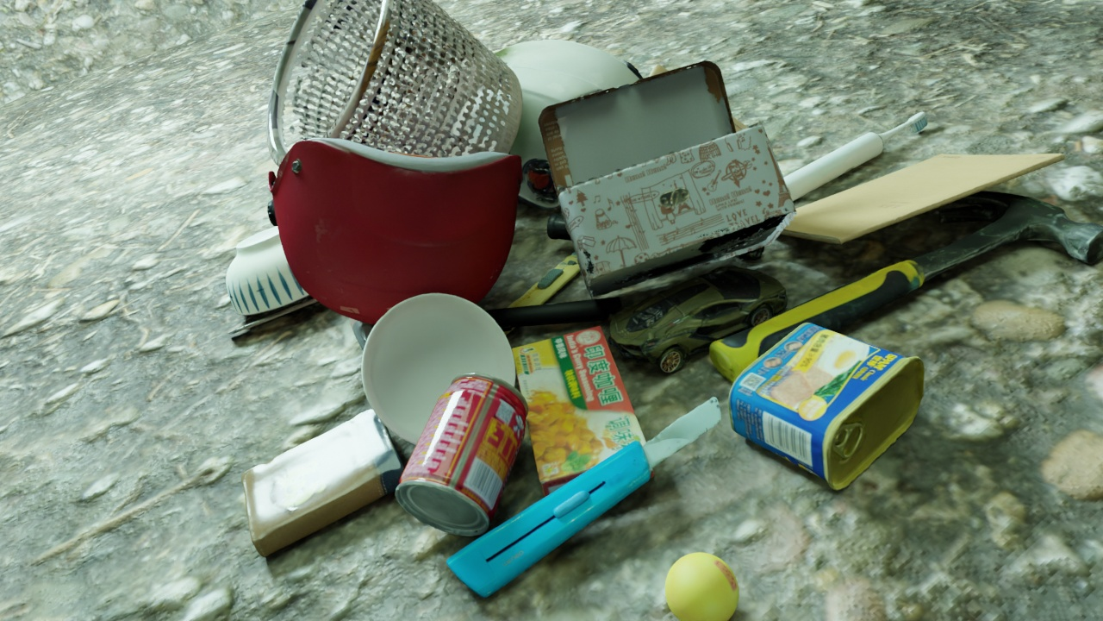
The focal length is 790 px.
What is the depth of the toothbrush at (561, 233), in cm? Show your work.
Edges: (547, 224), (759, 259)
Real span across the view: about 20.9 cm
Apparent span = sqrt((759 - 547)^2 + (259 - 224)^2) = 215 px
Depth = focal length * real span / apparent span = 790 * 20.9 / 215 = 76.8 cm
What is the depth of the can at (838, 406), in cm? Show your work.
Edges: (760, 355), (900, 436)
Real span across the view: about 10.8 cm
Apparent span = sqrt((900 - 760)^2 + (436 - 355)^2) = 162 px
Depth = focal length * real span / apparent span = 790 * 10.8 / 162 = 52.7 cm
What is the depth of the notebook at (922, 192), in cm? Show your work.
Edges: (784, 233), (1062, 156)
Real span across the view: about 25.8 cm
Apparent span = sqrt((1062 - 784)^2 + (233 - 156)^2) = 288 px
Depth = focal length * real span / apparent span = 790 * 25.8 / 288 = 70.8 cm
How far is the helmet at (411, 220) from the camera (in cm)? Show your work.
Edges: (274, 223), (515, 223)
Real span across the view: about 21.0 cm
Apparent span = 515 - 274 = 241 px
Depth = focal length * real span / apparent span = 790 * 21.0 / 241 = 68.8 cm
